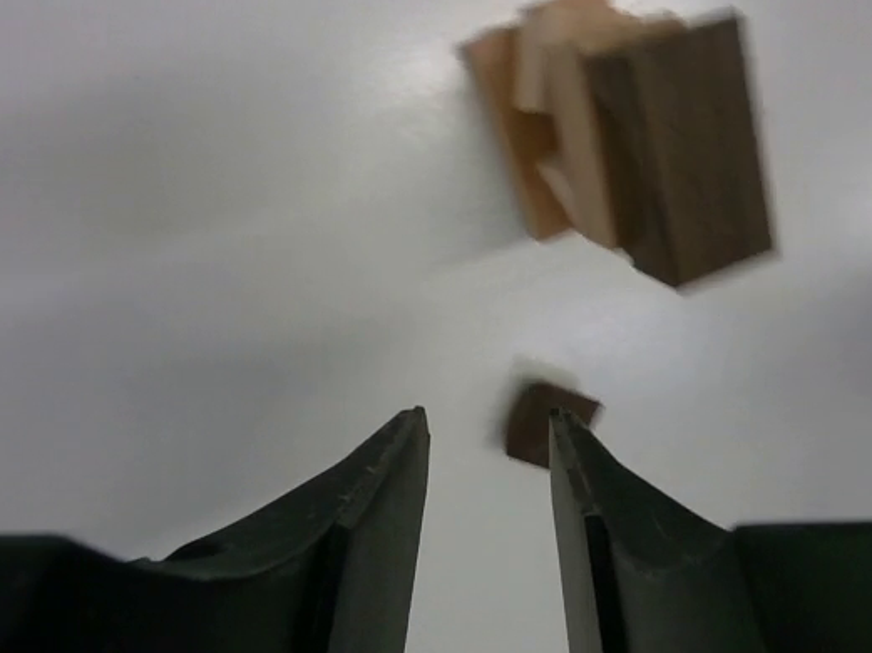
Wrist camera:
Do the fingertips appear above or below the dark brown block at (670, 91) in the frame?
Below

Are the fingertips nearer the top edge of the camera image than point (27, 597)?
Yes

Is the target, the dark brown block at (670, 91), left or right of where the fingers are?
Right

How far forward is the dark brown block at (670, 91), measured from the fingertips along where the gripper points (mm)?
54 mm

